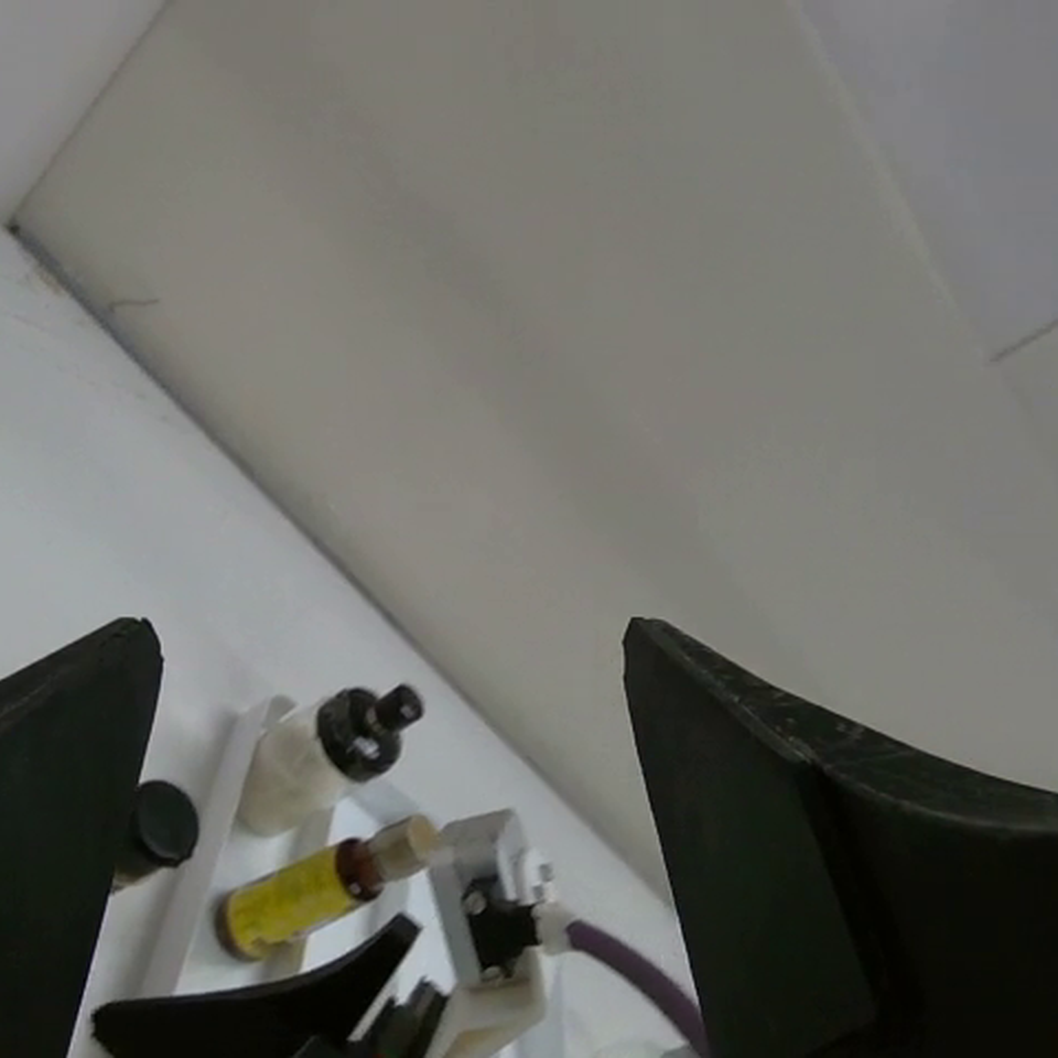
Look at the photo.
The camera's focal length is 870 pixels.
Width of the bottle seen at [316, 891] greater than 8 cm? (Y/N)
N.

